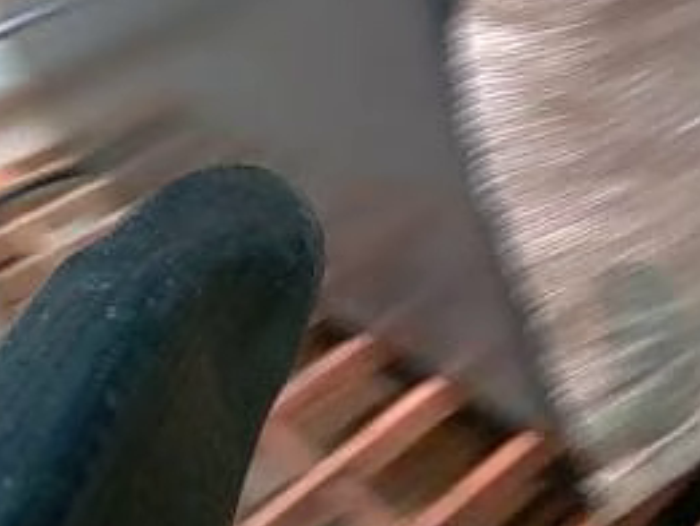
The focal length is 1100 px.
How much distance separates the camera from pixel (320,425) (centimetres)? The camera is 37.3 cm from pixel (320,425).
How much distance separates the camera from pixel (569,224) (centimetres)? The camera is 26.5 cm from pixel (569,224).
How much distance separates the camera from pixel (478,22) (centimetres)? The camera is 23.0 cm from pixel (478,22).
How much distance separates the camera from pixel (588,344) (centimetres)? The camera is 28.4 cm from pixel (588,344).
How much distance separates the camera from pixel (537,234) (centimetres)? The camera is 26.2 cm from pixel (537,234).
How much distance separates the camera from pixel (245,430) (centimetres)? The camera is 9.3 cm from pixel (245,430).
